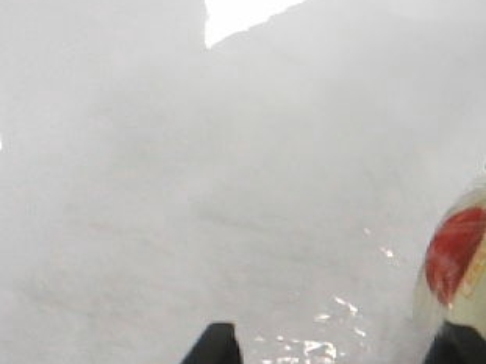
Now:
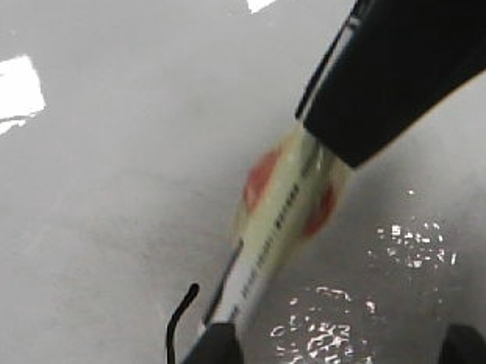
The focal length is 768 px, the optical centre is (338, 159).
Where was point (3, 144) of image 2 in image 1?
out of view
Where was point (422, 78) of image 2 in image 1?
moved
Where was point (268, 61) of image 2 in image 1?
[220, 101]
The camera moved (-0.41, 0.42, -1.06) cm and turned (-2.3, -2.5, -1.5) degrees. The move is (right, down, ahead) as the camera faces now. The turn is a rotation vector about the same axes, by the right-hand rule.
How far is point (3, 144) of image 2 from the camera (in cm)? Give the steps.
Same point in image 1: out of view, so can't triangulate
Depth ≈ 26.4 cm
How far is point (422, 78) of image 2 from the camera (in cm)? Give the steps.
Same point in image 1: it moved, so can't triangulate
Depth ≈ 21.8 cm
